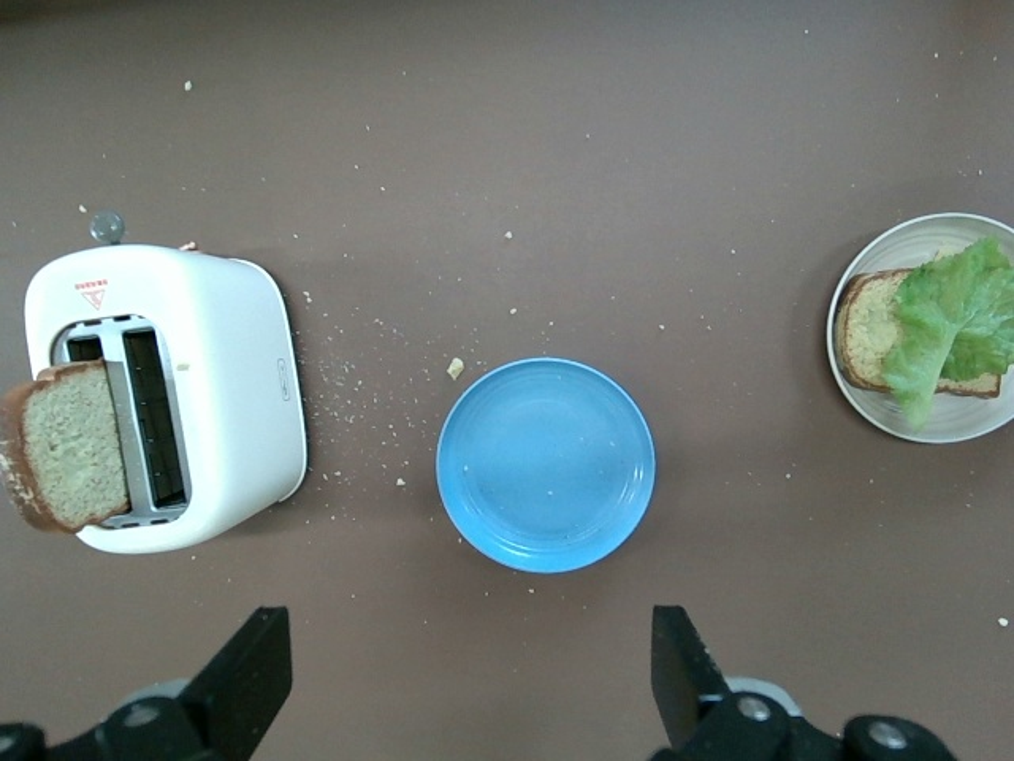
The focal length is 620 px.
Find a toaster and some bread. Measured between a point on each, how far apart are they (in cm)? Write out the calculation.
Toaster: pixel (187, 325), depth ~ 42.2 cm
Bread: pixel (60, 455), depth ~ 38.5 cm
Offset in the image plane ~ 10.5 cm
Depth offset = 42.2 - 38.5 = 3.7 cm
Straight-line distance = sqrt(offset in the image plane**2 + depth offset**2) = sqrt(10.5**2 + 3.7**2) = 11.1 cm
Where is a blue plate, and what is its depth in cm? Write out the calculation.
Position in the image: (544, 451)
Opposite edges: (438, 465), (655, 465)
Size in pixels = 655 - 438 = 217 px
Physical size ~ 19.6 cm
Depth = focal length * physical size / size in pixels = 620 * 19.6 / 217 = 56.0 cm
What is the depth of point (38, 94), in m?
0.572
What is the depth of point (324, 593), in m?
0.603
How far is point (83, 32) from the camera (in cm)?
56.5
